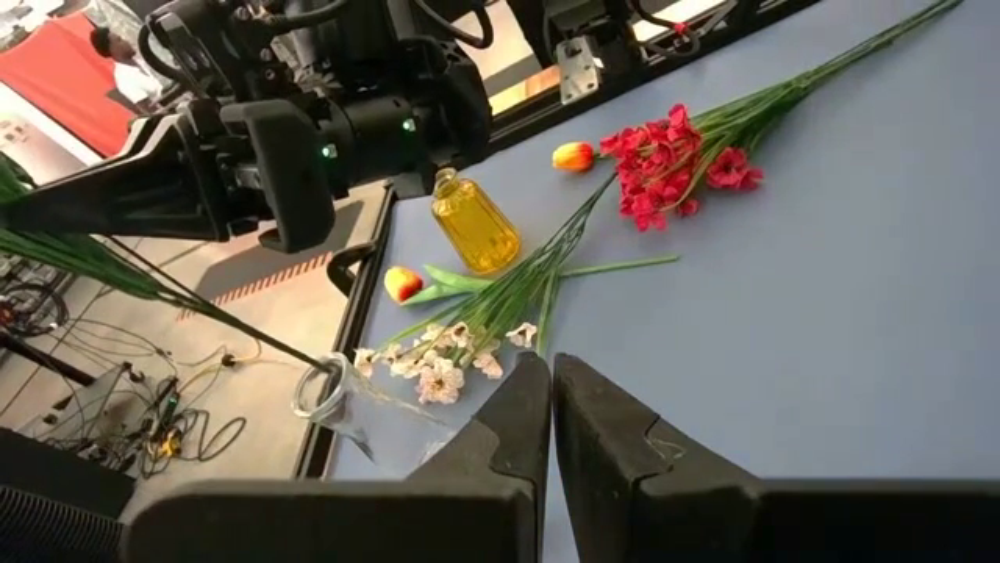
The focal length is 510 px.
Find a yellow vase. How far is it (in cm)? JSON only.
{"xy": [477, 227], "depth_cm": 50.3}
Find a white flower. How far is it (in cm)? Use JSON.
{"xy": [522, 333], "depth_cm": 44.8}
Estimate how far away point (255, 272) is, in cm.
309.0
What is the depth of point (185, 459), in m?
2.195
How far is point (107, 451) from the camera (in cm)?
246.3
